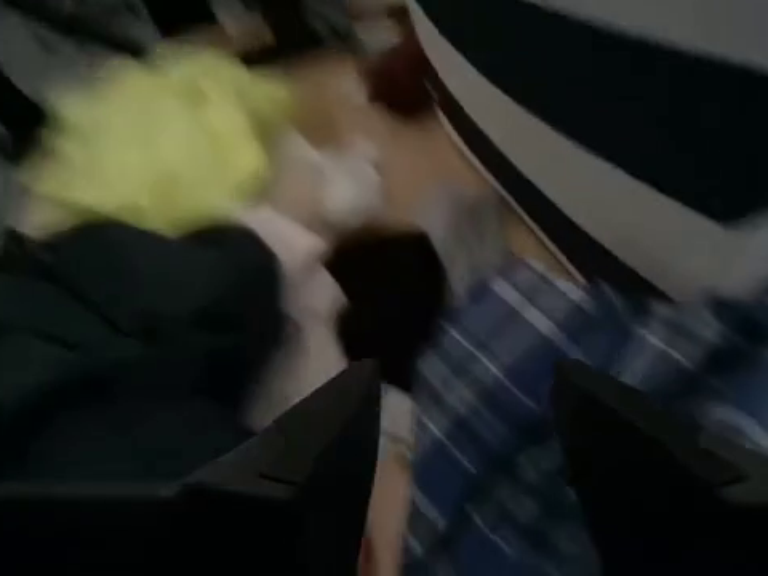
Query: Assuming x increases rightward, does the blue plaid garment near (x=759, y=367) have a smaller x-coordinate than the image's centre pixel?
1: no 2: yes
Result: 1
Query: Would it be wrong to say the part of the blue plaid garment near (x=759, y=367) is in the left half of the picture?
1: yes 2: no
Result: 1
